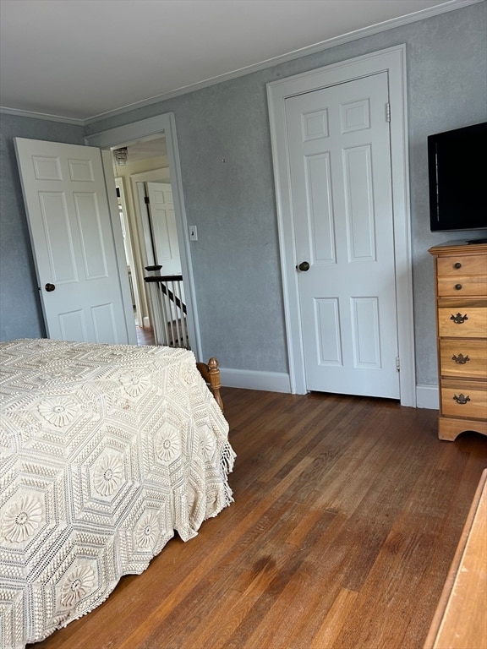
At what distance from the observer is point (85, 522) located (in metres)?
1.65

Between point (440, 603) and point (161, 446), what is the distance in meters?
1.40

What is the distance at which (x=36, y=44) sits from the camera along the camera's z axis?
8.93 ft

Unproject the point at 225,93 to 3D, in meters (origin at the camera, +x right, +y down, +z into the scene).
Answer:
(-0.13, -1.70, 3.58)

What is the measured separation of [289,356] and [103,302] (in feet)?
5.74

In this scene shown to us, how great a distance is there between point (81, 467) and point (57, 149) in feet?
10.2

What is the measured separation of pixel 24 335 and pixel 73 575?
272cm

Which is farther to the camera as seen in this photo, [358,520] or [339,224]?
[339,224]

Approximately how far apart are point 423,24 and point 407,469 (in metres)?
2.49

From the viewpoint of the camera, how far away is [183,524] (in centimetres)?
202

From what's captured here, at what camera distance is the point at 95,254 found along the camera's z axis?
425 centimetres

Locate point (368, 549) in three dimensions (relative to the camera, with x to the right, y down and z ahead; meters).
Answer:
(0.47, 0.86, 1.85)

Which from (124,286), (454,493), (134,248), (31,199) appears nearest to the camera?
(454,493)

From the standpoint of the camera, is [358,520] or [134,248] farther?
[134,248]

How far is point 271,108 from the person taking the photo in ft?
11.1

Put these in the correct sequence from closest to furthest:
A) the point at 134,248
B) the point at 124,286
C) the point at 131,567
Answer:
the point at 131,567
the point at 124,286
the point at 134,248

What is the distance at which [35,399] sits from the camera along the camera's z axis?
1626 millimetres

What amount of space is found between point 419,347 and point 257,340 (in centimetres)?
124

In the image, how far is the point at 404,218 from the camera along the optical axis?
3023mm

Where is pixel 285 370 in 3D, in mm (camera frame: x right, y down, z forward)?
(323, 356, 3762)

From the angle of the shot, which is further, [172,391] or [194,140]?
[194,140]

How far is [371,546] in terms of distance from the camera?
1.87 m

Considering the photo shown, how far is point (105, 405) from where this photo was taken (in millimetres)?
1771
